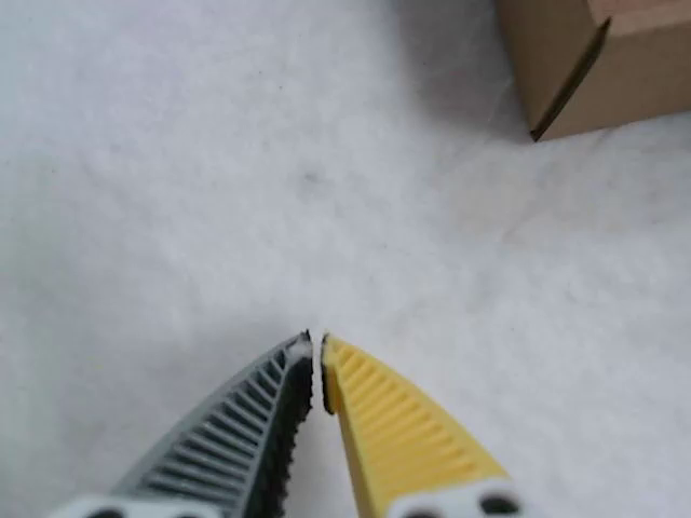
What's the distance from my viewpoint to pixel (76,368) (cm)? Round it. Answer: Approx. 17 centimeters
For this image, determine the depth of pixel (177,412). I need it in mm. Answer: Approx. 164 millimeters
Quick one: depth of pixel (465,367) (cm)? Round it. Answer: Approx. 16 centimeters
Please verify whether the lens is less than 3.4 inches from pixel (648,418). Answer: Nope
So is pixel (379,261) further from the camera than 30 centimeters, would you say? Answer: Nope
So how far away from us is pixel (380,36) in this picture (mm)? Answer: Approx. 182 millimeters
